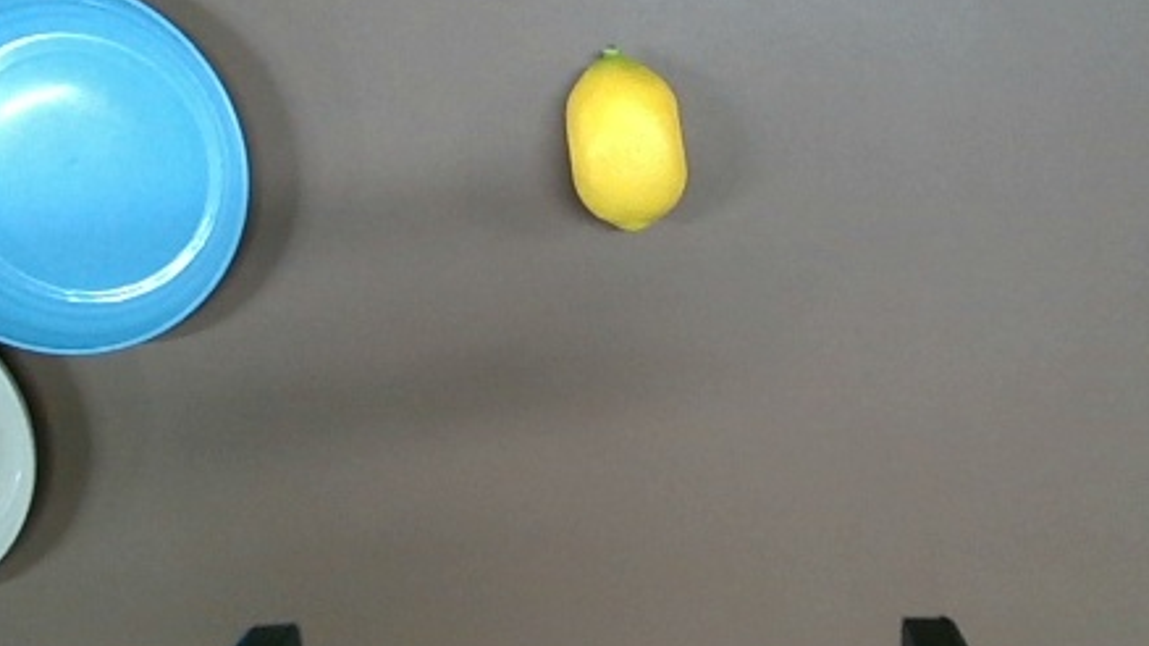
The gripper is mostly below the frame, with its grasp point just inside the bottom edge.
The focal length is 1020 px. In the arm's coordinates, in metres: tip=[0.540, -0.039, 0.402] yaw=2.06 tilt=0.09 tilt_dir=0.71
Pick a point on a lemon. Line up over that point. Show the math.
Lemon: pixel (623, 103)
Going straight down, the gripper lands at: (631, 238)
Error right in the image ≈ -0.003 m
Error up in the image ≈ 0.069 m
Image right, in the arm's axes = (cos(yaw), sin(yaw)) = (cos(2.06), sin(2.06)) = (-0.470, 0.883)
Image up, in the arm's axes = (-sin(yaw), cos(yaw)) = (-0.883, -0.470)
Move = error right × image right + error up × image up = -0.003 × (-0.470, 0.883) + 0.069 × (-0.883, -0.470) = (-0.060, -0.035) m
New position = tip + move = (0.540, -0.039) + (-0.060, -0.035) = (0.480, -0.074) m
Distance to move = √((-0.060)² + (-0.035)²) = 0.069 m
Lined up before moving (within 0.02 m)? 0.069 ≥ 0.02, so no
